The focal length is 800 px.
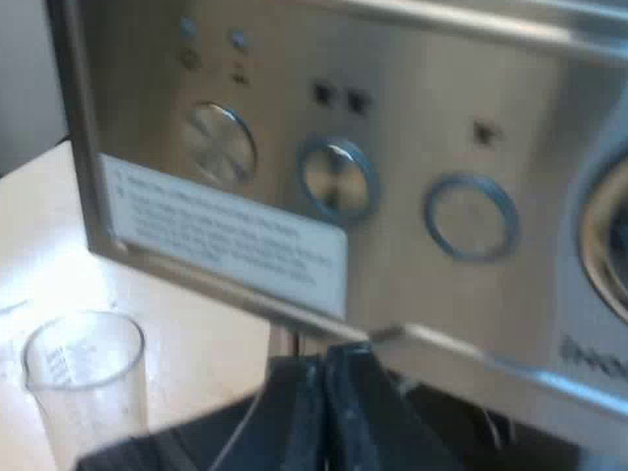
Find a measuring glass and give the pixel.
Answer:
(84, 377)

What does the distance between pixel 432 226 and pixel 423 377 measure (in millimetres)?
42

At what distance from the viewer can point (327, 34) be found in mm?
158

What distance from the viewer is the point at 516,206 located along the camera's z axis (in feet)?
0.518

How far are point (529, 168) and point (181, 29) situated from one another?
0.079 meters

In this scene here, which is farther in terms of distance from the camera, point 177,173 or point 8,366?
point 8,366

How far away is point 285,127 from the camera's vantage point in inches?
6.83

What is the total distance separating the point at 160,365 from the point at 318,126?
371mm

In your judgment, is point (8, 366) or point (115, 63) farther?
point (8, 366)

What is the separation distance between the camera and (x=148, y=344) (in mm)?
524

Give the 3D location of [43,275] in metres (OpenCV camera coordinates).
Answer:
(-0.195, 0.029, 0.581)

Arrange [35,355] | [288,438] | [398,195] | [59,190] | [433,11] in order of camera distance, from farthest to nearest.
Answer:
[59,190] → [35,355] → [398,195] → [433,11] → [288,438]

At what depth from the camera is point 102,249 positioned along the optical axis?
22.2 cm

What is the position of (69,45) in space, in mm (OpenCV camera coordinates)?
(-57, -45, 189)

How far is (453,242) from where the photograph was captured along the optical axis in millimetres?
169

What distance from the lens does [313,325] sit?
0.656ft

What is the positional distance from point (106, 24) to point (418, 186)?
8.0cm

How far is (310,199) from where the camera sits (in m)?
0.180
